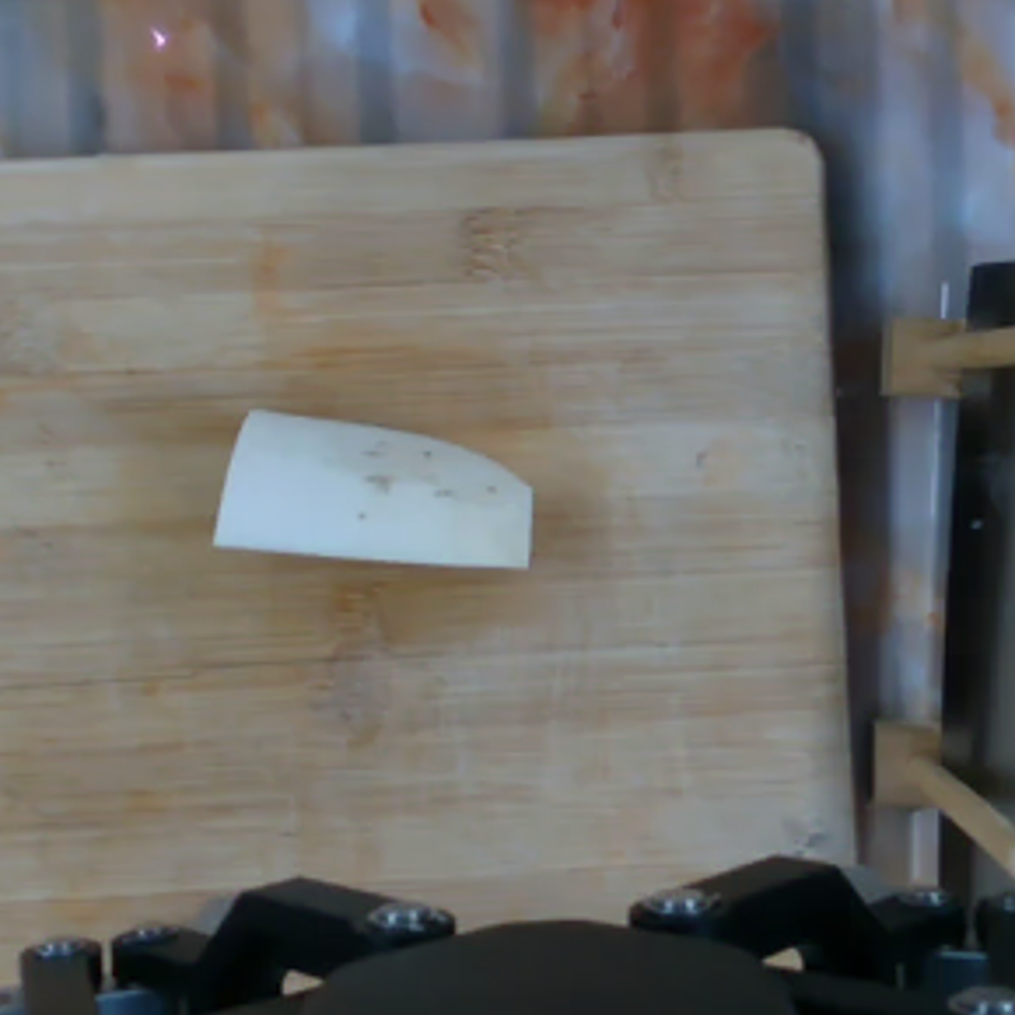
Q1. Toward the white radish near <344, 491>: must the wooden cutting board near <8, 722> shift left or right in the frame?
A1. Right.

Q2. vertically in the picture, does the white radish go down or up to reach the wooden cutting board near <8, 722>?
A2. Down.

